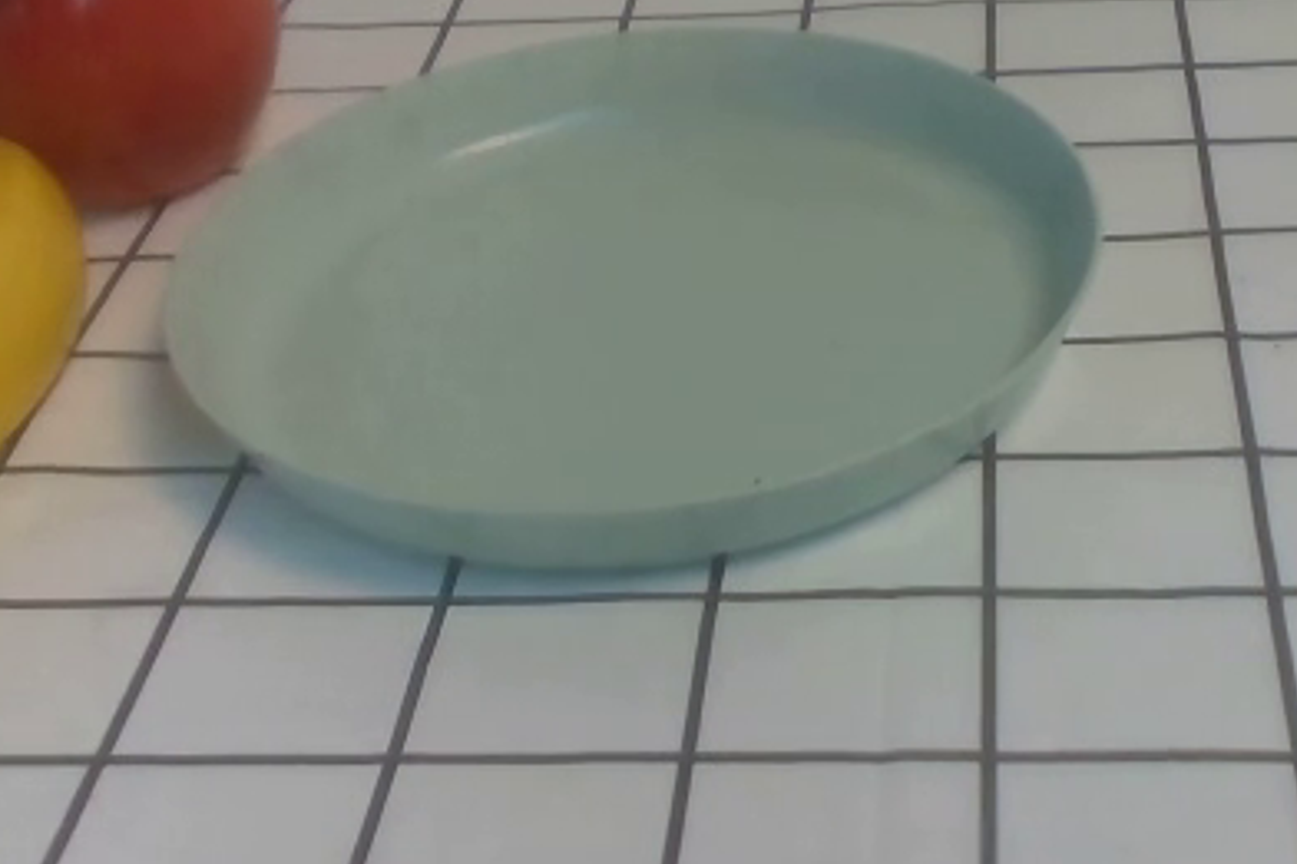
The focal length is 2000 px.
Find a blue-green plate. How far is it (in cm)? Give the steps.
Pixel: (620, 279)
Edges: (176, 371), (1098, 229)
Size in pixels = √((1098 - 176)² + (371 - 229)²) = 933 px
True size ≈ 18.2 cm
Depth = focal length × true size / size in pixels = 2000 × 18.2 / 933 = 39.0 cm
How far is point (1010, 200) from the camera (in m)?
0.43
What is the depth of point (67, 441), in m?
0.40
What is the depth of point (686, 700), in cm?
32.9
